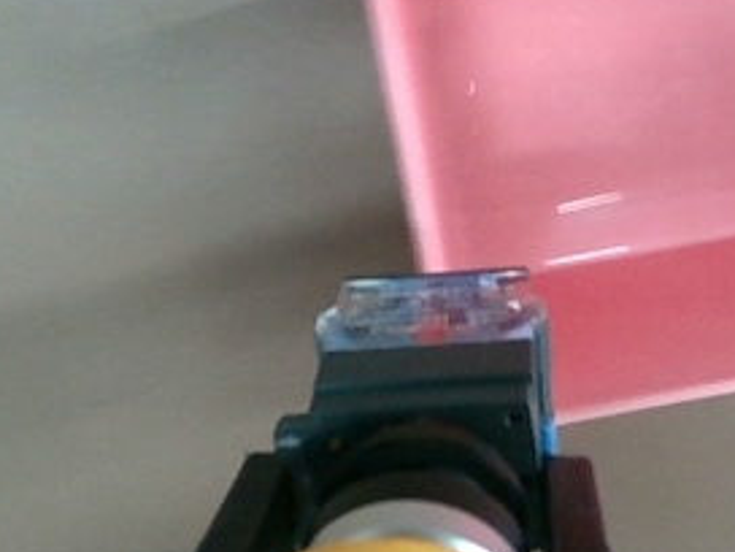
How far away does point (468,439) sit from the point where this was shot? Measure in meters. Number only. 0.147
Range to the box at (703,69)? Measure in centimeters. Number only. 27.4
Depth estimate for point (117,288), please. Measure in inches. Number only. 11.8
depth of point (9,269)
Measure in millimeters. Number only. 298
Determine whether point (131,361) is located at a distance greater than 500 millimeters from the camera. no
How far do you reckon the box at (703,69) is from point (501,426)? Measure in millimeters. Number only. 163
